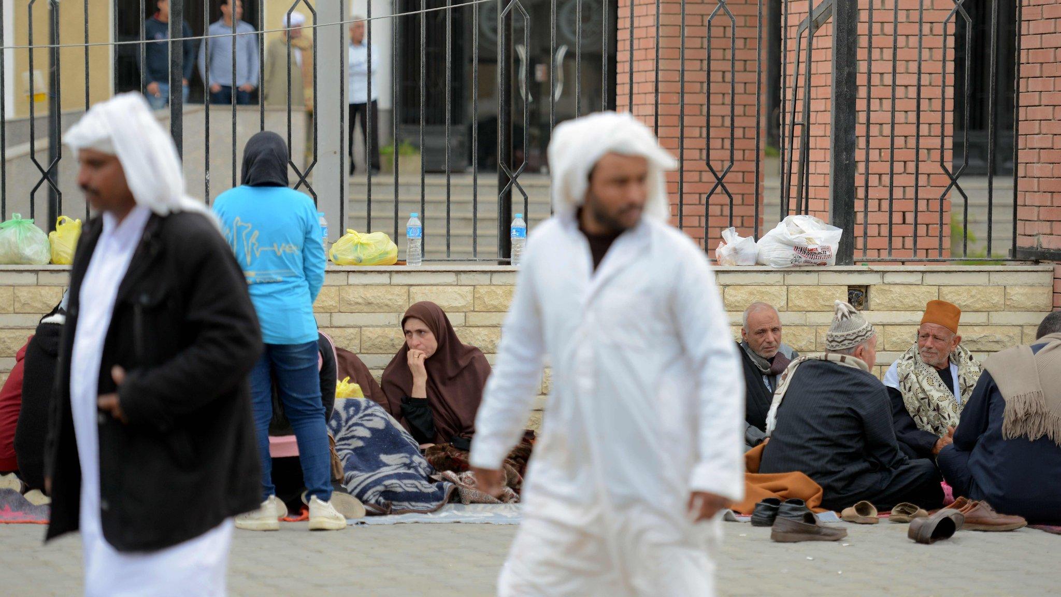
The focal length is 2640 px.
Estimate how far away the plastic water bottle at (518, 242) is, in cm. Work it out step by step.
Opposite edges: (517, 213), (517, 264)
True size ~ 28.7 cm
Apparent size = 264 - 213 = 51 px
Depth = focal length * true size / apparent size = 2640 * 28.7 / 51 = 1485.6 cm
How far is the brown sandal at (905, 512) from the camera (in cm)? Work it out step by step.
Opposite edges: (888, 516), (928, 514)
True size ~ 18.4 cm
Apparent size = sqrt((928 - 888)**2 + (516 - 514)**2) = 40 px
Depth = focal length * true size / apparent size = 2640 * 18.4 / 40 = 1214.4 cm
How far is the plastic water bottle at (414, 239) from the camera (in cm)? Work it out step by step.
Opposite edges: (414, 212), (414, 265)
True size ~ 29.3 cm
Apparent size = 265 - 212 = 53 px
Depth = focal length * true size / apparent size = 2640 * 29.3 / 53 = 1459.5 cm
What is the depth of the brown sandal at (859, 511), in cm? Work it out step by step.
Opposite edges: (840, 514), (878, 514)
True size ~ 17.7 cm
Apparent size = 878 - 840 = 38 px
Depth = focal length * true size / apparent size = 2640 * 17.7 / 38 = 1229.7 cm
